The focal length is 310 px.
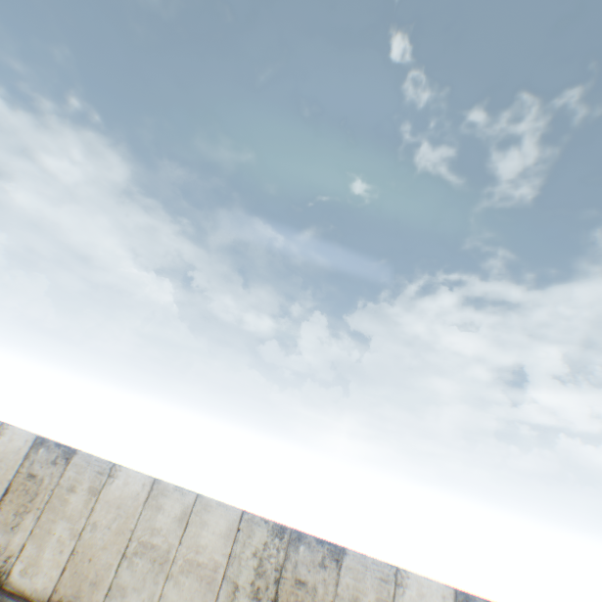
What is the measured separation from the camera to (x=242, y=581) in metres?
7.00

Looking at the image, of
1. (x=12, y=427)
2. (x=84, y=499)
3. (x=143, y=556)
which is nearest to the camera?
(x=143, y=556)

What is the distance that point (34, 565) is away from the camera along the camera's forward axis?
24.3 ft

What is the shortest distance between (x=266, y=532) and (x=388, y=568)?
9.20 feet

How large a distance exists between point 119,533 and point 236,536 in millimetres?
2836

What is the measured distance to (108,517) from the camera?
7.74 m

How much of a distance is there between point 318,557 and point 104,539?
5.11 metres

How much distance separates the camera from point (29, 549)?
297 inches

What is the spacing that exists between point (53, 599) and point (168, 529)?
108 inches

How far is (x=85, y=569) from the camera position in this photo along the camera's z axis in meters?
7.31

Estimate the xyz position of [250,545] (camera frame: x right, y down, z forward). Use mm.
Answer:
(-1180, 5677, 7289)

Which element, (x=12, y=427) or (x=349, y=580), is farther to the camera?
(x=12, y=427)

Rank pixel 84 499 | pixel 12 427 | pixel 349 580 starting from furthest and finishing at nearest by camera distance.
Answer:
pixel 12 427, pixel 84 499, pixel 349 580

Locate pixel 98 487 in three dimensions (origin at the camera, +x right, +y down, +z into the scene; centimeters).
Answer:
(-517, 478, 804)

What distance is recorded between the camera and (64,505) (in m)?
7.91

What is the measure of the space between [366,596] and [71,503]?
7.36 m

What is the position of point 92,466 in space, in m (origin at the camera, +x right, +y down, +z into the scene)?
(-5.47, 4.36, 8.27)

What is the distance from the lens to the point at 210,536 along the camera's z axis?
7414 mm

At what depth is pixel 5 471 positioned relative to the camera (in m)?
8.36

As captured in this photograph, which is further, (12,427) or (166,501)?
(12,427)

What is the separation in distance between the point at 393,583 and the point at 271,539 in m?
2.78

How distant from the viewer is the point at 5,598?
281 inches
